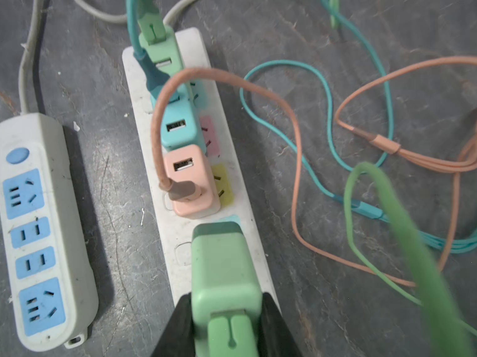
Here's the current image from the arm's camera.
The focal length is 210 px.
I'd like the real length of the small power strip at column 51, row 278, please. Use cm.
18.8cm
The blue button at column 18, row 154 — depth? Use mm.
187mm
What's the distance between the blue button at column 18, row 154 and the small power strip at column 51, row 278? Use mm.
108mm
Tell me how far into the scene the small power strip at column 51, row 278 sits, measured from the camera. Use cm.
16.9cm
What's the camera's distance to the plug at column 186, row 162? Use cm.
13.2cm
